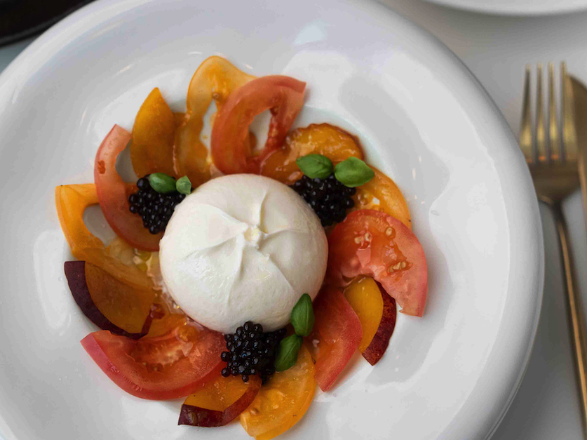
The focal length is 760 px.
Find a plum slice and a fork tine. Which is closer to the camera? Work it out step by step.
Plum slice: pixel (110, 300), depth ≈ 32.8 cm
Fork tine: pixel (540, 119), depth ≈ 38.9 cm
Compare the depths: 32.8 < 38.9
Answer: plum slice
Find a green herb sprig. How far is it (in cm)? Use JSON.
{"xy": [341, 170], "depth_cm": 33.3}
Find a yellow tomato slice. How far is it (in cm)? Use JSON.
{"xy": [197, 104], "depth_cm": 34.6}
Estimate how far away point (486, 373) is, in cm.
30.7
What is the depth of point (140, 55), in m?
0.347
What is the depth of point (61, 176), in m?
0.340
